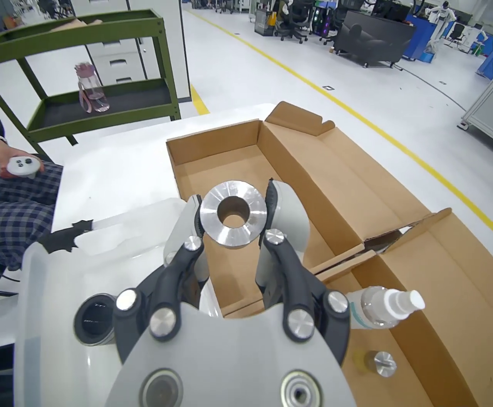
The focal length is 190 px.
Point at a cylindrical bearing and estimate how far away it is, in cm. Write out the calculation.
Pixel: (228, 192)
Endpoints: (212, 238), (255, 188)
Apparent span = √((255 - 212)² + (238 - 188)²) = 66 px
Physical span ≈ 4.0 cm
Depth = focal length × physical span / apparent span = 190 × 4.0 / 66 = 11.5 cm
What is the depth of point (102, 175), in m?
0.401
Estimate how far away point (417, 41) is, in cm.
296.0
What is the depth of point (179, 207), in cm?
24.8
